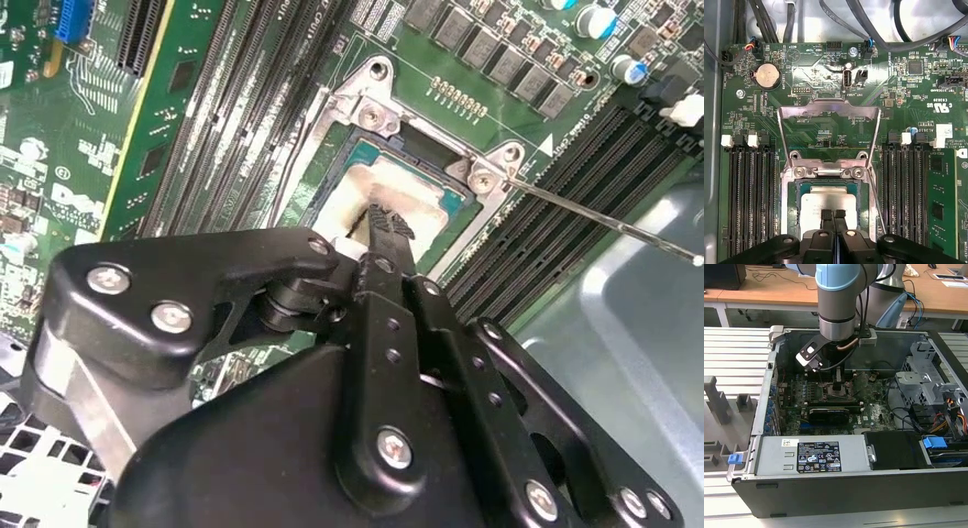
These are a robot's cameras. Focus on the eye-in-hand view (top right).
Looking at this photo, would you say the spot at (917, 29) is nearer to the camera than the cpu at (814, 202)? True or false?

False.

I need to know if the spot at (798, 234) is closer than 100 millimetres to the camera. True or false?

False.

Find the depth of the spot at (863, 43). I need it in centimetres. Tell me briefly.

The estimated depth of the spot at (863, 43) from the camera is 18.5 centimetres.

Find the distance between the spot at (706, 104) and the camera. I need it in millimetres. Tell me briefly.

In this image, the depth of the spot at (706, 104) is roughly 160 millimetres.

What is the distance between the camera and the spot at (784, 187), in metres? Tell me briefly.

The depth of the spot at (784, 187) is 0.173 metres.

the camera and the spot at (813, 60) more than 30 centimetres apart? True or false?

False.

